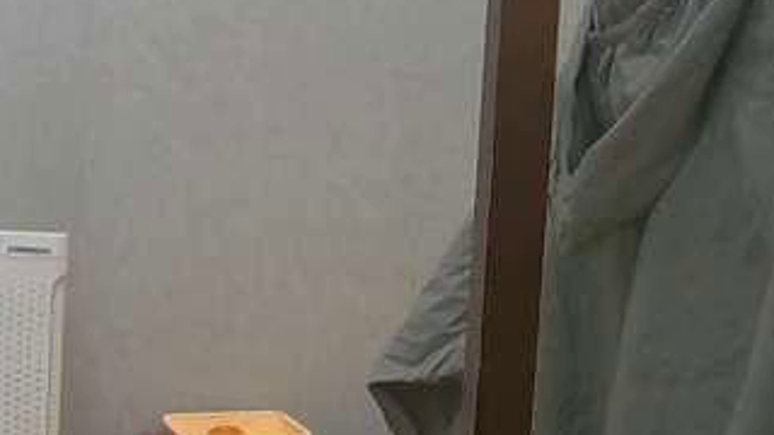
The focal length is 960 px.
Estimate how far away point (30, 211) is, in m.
1.959
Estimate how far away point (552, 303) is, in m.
0.674
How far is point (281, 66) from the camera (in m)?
2.092
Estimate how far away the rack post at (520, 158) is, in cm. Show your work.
Actual size ≈ 4.9 cm
Endpoints: (480, 156), (547, 161)
Apparent size = sqrt((547 - 480)^2 + (161 - 156)^2) = 67 px
Depth = focal length * actual size / apparent size = 960 * 4.9 / 67 = 70.2 cm
